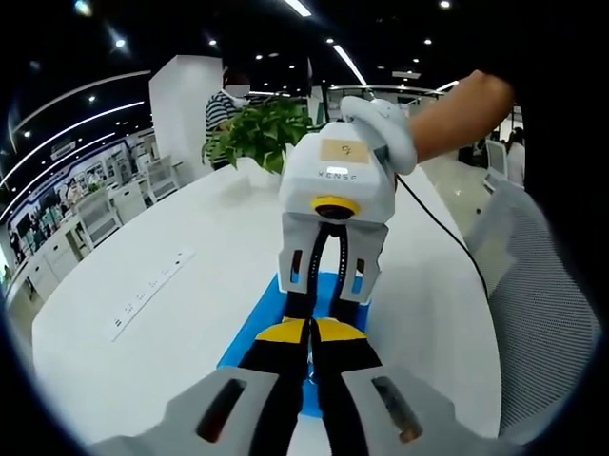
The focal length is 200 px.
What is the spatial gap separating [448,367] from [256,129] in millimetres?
693

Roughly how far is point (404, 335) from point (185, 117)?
10.799 ft

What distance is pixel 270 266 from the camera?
1.140ft

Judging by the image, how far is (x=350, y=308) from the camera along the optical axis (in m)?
0.14

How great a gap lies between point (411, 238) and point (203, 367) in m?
0.42

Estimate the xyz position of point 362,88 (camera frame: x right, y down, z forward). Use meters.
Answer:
(1.616, -4.287, 4.887)

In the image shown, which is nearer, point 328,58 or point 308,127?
point 308,127

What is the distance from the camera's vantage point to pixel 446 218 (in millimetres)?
424

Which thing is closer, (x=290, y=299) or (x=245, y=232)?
(x=290, y=299)

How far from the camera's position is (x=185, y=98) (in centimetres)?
208.9

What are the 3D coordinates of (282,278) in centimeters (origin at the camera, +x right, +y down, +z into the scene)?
(-2.1, 3.9, 15.7)

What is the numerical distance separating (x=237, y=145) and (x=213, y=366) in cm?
60.9

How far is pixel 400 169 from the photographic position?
0.11m

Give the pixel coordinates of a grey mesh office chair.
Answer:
[547, 314]

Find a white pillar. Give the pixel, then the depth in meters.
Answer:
[182, 105], 2.099 meters

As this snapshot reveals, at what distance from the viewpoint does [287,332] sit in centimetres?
9.3

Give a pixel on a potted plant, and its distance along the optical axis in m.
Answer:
(258,133), 0.564 m

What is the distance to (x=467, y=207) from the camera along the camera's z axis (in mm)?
2065

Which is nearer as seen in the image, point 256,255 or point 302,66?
point 256,255

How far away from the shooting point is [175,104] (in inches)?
82.06
